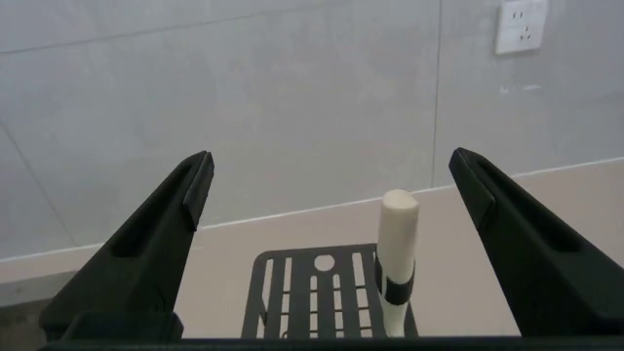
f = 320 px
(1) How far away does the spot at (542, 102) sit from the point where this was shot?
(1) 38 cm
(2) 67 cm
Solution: 2
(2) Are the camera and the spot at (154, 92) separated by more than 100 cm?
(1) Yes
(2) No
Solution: 2
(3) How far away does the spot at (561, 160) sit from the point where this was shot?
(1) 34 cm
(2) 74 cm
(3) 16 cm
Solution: 2
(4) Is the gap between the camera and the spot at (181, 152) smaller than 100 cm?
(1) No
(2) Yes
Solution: 2
